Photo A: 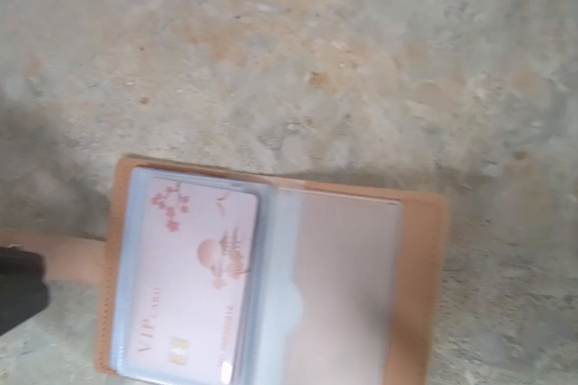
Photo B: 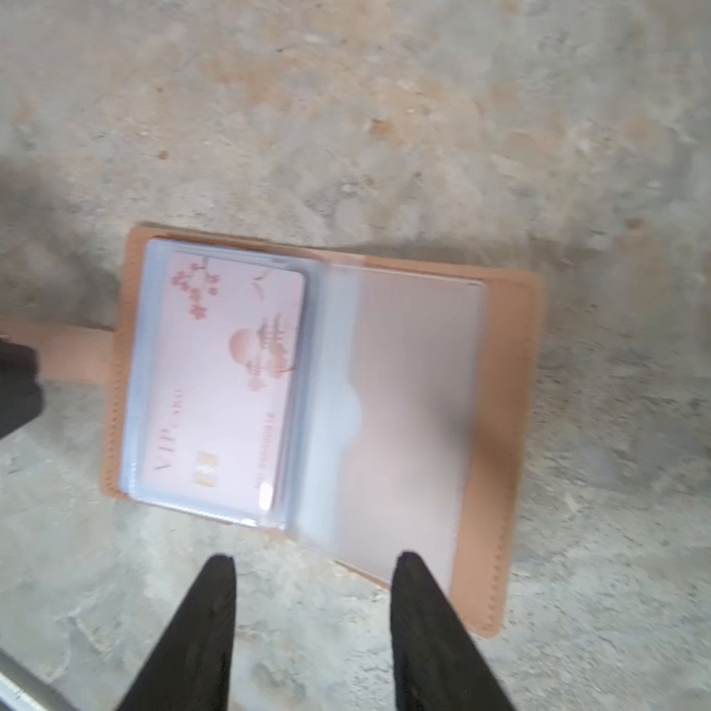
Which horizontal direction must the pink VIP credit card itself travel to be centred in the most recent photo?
right
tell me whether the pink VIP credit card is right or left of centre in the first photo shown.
left
